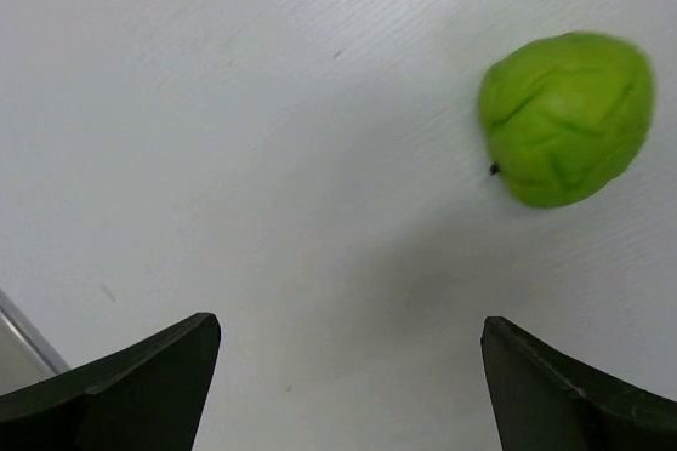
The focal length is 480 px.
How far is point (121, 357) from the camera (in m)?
0.104
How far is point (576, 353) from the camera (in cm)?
28.1
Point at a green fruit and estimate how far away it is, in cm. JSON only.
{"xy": [568, 116], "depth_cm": 17.5}
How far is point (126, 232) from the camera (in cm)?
30.5
